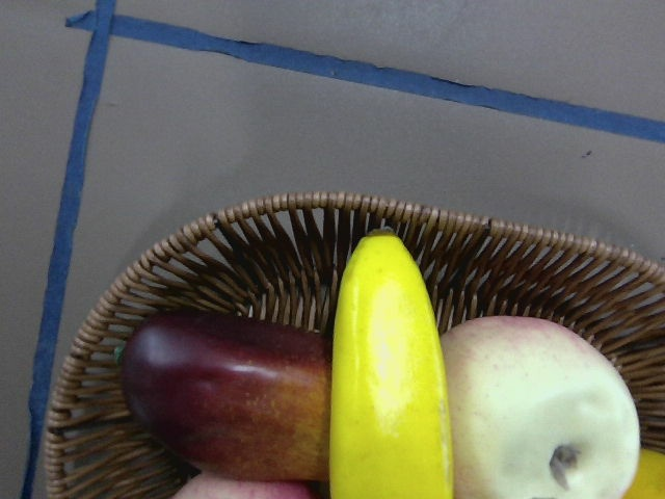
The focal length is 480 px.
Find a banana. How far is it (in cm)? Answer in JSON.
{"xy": [391, 447], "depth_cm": 14.7}
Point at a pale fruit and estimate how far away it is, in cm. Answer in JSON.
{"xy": [543, 415], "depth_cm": 16.1}
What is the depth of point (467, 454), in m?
0.163
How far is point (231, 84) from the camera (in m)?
0.231
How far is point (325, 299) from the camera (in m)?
0.228
